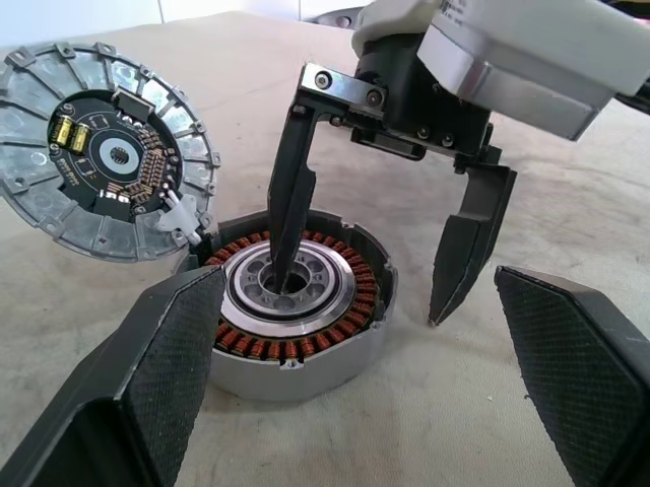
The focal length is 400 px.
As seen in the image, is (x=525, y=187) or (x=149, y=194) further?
(x=525, y=187)

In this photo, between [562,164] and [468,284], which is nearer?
[468,284]

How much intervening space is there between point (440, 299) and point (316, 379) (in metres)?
0.066

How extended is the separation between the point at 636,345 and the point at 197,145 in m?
0.152

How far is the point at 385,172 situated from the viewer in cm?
28.7

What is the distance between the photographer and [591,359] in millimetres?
66

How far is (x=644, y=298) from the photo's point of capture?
201mm

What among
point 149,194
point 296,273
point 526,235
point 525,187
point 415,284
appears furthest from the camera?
point 525,187

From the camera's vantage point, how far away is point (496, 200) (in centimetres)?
15.7

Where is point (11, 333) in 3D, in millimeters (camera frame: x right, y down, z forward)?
(-138, 38, 173)

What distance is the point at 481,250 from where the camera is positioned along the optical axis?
0.158 meters

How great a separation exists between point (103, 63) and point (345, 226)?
116 mm

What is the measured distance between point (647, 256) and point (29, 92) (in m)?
0.305

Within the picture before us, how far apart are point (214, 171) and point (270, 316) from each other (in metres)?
0.065

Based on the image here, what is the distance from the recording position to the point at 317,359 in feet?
0.443

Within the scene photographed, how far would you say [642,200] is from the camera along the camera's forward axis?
0.279m

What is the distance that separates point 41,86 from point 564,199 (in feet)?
0.973

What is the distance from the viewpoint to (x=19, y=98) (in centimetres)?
12.3

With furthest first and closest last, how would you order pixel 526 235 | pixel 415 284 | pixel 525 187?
1. pixel 525 187
2. pixel 526 235
3. pixel 415 284

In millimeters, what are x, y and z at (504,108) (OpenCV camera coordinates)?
(40, -31, 88)

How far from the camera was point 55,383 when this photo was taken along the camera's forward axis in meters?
0.155

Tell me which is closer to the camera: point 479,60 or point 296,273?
point 479,60

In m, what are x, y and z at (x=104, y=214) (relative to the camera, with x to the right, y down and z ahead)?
(-0.079, -0.011, 0.140)
